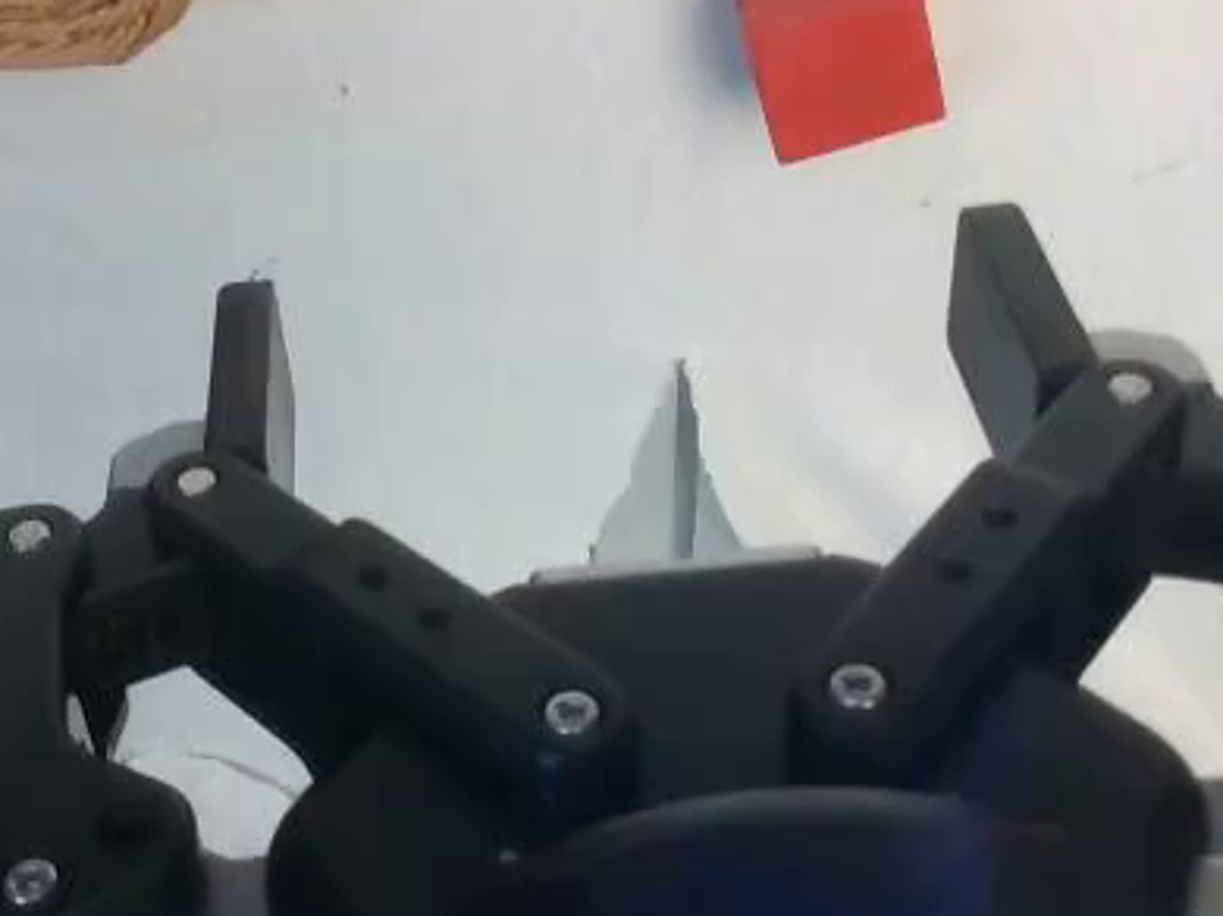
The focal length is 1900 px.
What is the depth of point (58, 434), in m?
0.728
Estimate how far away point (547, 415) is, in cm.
71.7
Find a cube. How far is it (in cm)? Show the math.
Position in the image: (838, 29)
Endpoints: (744, 58), (927, 2)
Apparent size = sqrt((927 - 744)^2 + (58 - 2)^2) = 191 px
Actual size ≈ 5.1 cm
Depth = focal length * actual size / apparent size = 1900 * 5.1 / 191 = 50.7 cm
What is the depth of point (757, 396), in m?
0.708
